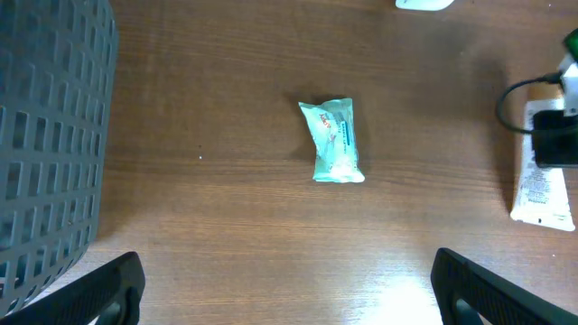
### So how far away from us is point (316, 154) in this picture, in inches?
17.2 in

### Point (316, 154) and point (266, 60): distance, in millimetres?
157 mm

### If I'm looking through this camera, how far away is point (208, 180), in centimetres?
41.5 cm

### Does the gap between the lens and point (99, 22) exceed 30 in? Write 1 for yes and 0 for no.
0

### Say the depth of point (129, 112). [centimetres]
40.4 cm

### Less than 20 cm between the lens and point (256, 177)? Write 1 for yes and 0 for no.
0

